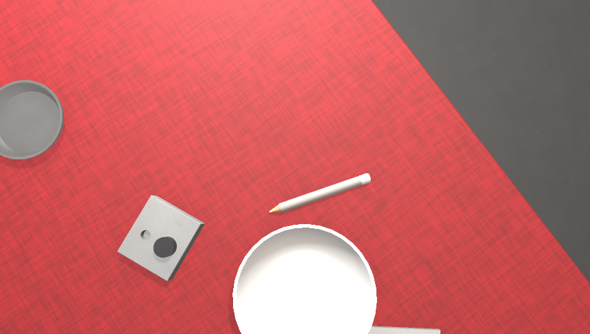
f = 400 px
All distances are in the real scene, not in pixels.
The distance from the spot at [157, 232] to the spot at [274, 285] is 4.8 inches.
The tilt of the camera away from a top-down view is 7 degrees.
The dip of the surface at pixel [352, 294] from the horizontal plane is 34 degrees.
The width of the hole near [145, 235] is 0.4 inches.
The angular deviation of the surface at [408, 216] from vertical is 90 degrees.
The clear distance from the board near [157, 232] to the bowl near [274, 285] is 2.1 inches.
